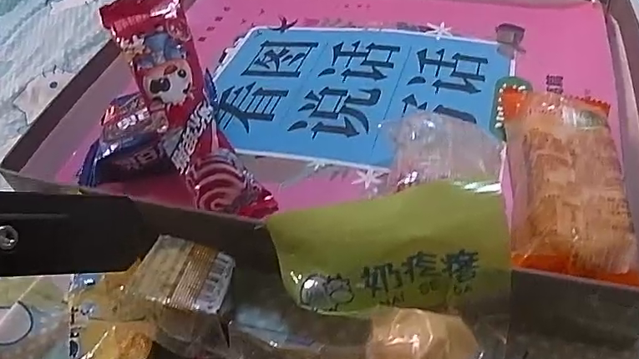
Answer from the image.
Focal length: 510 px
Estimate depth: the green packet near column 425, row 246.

15 cm.

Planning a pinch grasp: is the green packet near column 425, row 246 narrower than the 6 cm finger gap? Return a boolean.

True

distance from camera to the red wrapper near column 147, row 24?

20 cm.

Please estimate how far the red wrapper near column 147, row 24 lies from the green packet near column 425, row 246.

15 cm.

